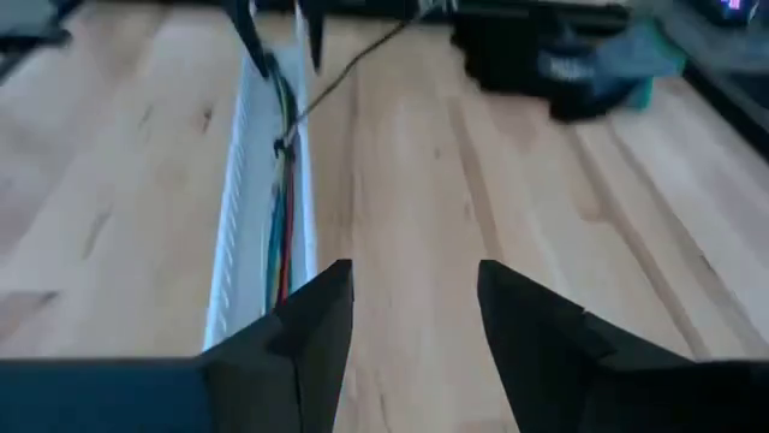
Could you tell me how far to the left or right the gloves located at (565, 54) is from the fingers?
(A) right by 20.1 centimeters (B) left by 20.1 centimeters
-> (A) right by 20.1 centimeters
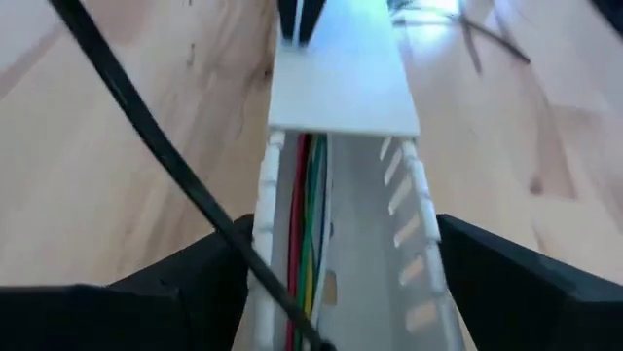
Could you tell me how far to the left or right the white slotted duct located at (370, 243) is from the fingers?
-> right by 1.3 centimeters
